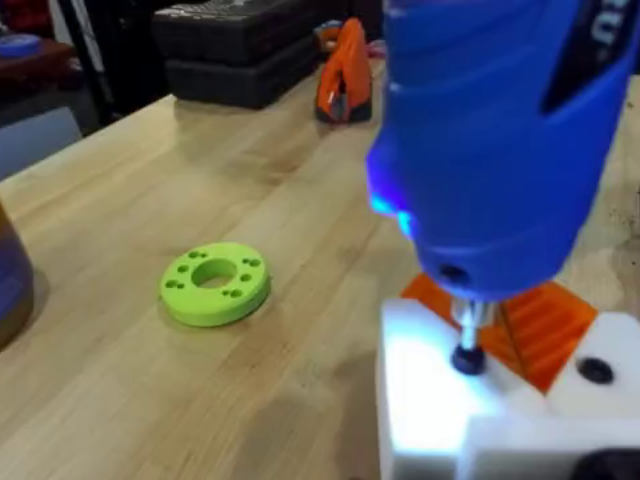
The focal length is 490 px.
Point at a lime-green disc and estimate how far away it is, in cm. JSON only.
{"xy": [214, 284], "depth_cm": 42.1}
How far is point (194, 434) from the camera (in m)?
0.31
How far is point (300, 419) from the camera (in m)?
0.32
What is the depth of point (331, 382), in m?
0.34
